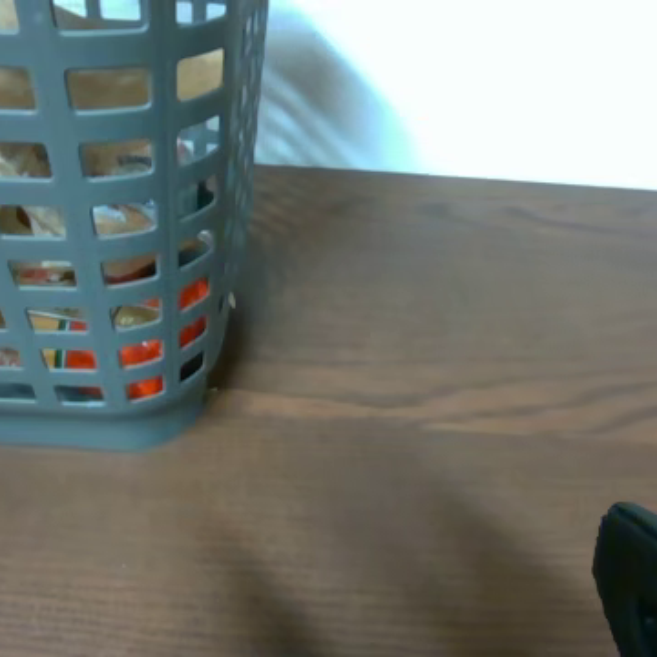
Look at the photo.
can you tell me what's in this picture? a plastic basket with slotted sides and assorted stuff inside stands on a brown wood-look surface, with a bright white area behind it and a dark object at the right edge.
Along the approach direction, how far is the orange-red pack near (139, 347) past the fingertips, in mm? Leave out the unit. 155
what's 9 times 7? it's 63
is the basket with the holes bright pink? no, it's grey
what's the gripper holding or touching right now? it doesn't look like it's holding or touching anything.
